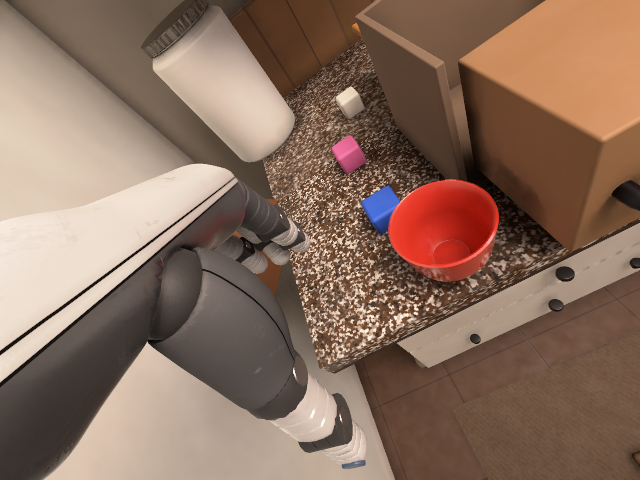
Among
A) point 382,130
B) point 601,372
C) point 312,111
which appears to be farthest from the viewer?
point 601,372

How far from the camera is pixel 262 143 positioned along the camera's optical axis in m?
0.693

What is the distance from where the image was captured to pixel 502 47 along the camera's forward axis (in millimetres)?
267

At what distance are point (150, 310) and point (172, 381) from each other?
507 mm

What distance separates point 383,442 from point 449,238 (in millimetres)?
1051

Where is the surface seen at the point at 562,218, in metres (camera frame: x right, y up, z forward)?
(0.224, 0.020, 0.275)

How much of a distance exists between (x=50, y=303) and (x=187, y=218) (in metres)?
0.050

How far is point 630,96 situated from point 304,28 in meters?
0.741

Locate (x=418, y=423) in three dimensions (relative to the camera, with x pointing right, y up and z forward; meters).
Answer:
(0.360, -0.670, 1.087)

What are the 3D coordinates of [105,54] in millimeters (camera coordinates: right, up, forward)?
(-535, 463, 743)

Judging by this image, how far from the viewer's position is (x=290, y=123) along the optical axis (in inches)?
28.26

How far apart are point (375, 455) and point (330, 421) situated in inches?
42.88

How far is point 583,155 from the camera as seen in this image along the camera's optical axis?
0.678 ft

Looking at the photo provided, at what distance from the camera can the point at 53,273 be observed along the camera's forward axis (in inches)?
2.66

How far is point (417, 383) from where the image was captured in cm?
115.2

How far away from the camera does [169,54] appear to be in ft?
1.769

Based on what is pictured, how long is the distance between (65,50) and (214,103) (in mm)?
451

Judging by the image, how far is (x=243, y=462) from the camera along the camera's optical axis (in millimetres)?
534

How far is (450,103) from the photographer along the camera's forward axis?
29.9 cm

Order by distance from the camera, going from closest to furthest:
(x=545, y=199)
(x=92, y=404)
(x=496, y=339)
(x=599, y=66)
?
(x=92, y=404) → (x=599, y=66) → (x=545, y=199) → (x=496, y=339)

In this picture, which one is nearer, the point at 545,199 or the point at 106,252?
the point at 106,252

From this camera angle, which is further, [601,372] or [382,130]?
[601,372]

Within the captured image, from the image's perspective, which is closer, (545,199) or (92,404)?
(92,404)
